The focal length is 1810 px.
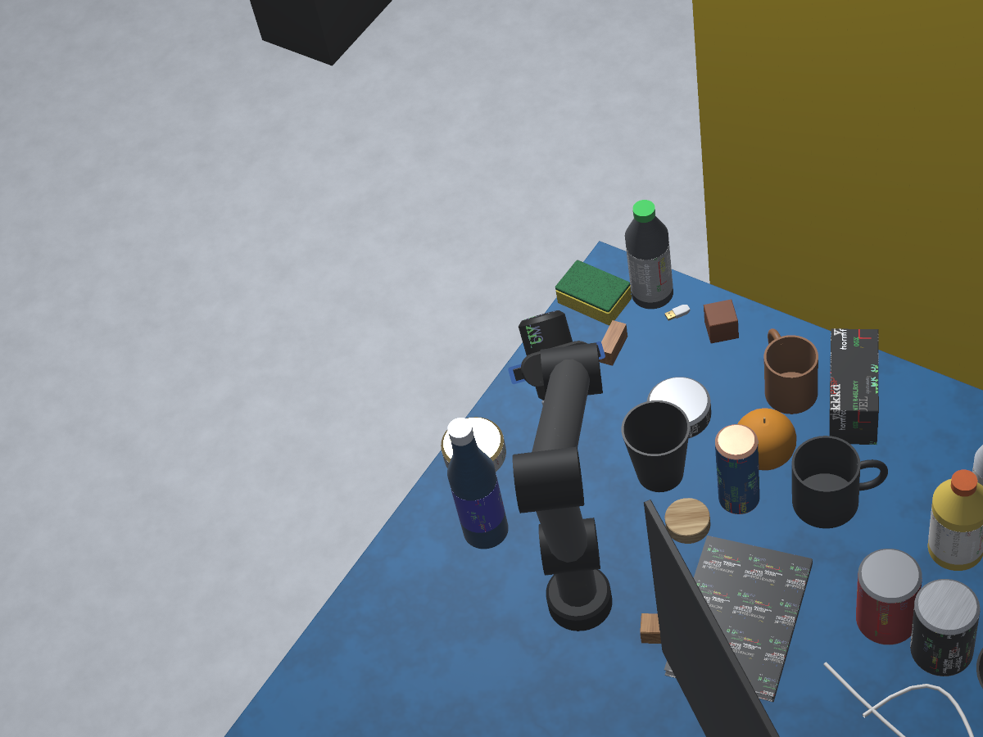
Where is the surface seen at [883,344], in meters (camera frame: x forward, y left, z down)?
(3.001, -0.649, -0.040)

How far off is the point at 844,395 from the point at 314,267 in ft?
4.973

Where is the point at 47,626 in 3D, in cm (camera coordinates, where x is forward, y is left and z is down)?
(317.2, 77.7, 45.2)

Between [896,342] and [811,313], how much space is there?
0.508ft

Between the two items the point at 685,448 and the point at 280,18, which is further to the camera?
the point at 280,18

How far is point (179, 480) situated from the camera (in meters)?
3.326

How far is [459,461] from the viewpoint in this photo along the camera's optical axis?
2.228 m

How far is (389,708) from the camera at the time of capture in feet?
7.340

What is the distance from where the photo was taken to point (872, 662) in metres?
2.187

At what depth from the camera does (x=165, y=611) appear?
315.8 cm

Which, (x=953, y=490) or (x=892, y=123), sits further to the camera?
(x=892, y=123)

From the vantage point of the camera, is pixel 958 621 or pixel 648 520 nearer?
pixel 648 520

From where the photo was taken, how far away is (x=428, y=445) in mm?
3298

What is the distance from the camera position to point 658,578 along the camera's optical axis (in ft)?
6.333

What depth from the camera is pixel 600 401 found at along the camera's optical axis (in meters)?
2.478

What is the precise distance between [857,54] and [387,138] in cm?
145.3

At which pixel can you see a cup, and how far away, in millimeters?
(654, 438), 2386 millimeters

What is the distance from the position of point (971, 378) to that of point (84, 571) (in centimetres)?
157.0

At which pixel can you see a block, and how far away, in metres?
[613, 341], 2.502 metres
